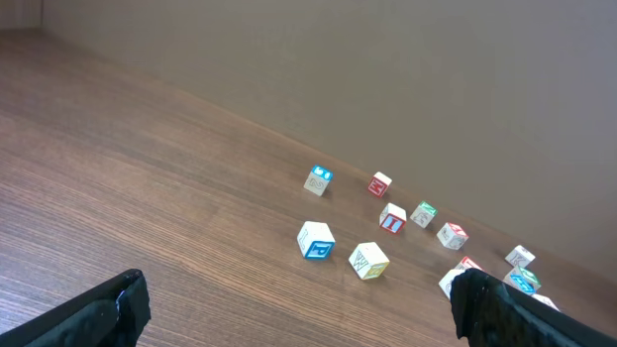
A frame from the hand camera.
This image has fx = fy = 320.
### What's the distance from my viewpoint to the spot at (148,258), in m?
Roughly 0.284 m from the viewpoint.

### Out of the spot at (250,128) and the spot at (282,230), which one is the farther away?
The spot at (250,128).

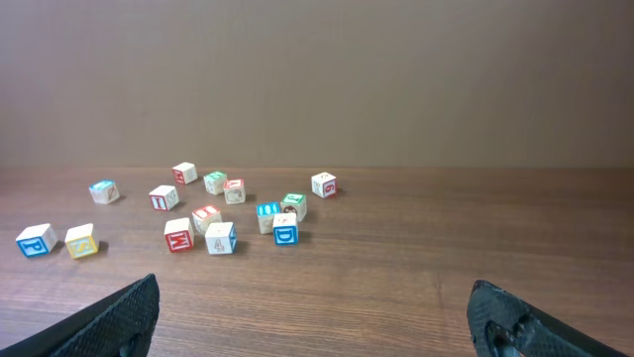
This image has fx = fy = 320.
### What's the distance from my viewpoint to the spot at (392,85), in m?
Roughly 0.556 m from the viewpoint.

### Out of the spot at (351,276) and the spot at (158,160), which one is the farther away?
The spot at (158,160).

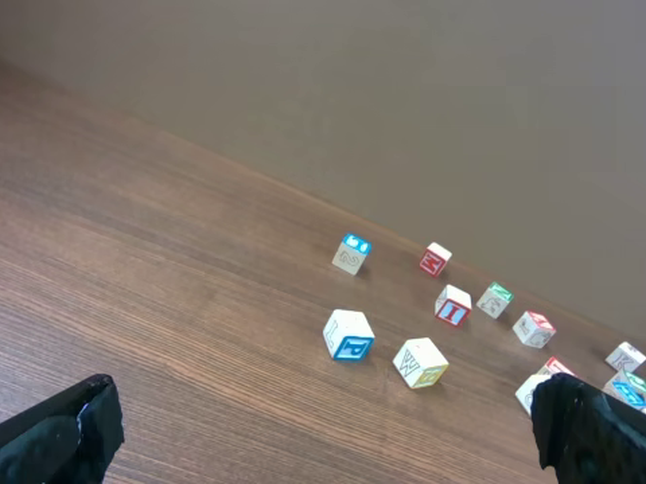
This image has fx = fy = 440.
### What's the distance from my viewpoint to the spot at (358,332), in m?
Roughly 0.362 m from the viewpoint.

### Out of the spot at (478,393) and the spot at (479,250), which one is the farther away?
The spot at (479,250).

